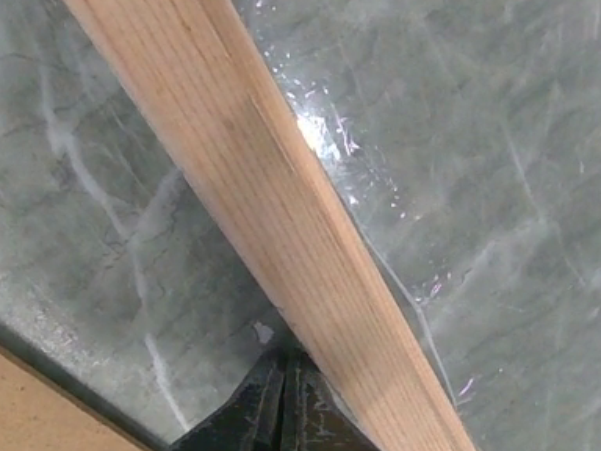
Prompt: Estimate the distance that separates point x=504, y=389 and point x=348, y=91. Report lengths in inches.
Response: 3.7 in

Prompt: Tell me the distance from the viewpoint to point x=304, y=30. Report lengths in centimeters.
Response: 12.0 cm

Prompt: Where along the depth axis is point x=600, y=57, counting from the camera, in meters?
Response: 0.137 m

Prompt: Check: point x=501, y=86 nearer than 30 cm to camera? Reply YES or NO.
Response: YES

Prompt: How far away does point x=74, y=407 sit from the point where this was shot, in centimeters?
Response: 13.6 cm

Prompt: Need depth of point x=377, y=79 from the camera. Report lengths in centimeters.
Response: 12.7 cm

